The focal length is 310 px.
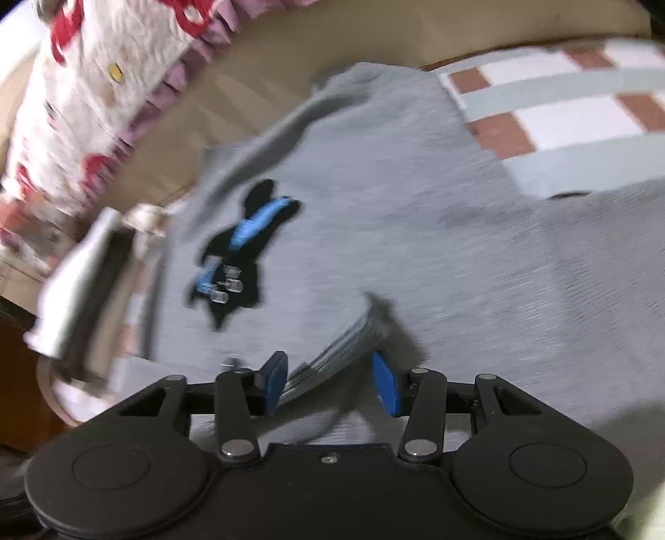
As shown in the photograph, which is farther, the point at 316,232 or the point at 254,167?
the point at 254,167

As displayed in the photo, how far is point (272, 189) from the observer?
1.185ft

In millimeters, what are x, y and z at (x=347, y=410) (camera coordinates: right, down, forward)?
(15, 78, 191)

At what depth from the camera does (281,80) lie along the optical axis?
0.414 m

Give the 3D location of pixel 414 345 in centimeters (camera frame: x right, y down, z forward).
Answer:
(5.7, 3.5, 18.9)

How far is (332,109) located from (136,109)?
1.315 ft

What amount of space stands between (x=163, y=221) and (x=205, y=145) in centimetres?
19.0

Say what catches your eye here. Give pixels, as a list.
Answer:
- sweater [349, 337]

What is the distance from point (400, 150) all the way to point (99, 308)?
0.568m

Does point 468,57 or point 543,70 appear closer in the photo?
point 543,70

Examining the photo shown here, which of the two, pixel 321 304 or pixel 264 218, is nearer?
pixel 321 304

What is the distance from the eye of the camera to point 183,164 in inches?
23.53

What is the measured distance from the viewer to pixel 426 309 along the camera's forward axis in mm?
194

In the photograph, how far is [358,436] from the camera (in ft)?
0.585

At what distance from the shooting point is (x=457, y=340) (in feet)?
0.574

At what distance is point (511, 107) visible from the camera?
23.8 cm

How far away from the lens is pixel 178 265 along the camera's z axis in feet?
1.460

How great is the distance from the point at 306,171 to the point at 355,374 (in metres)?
0.242
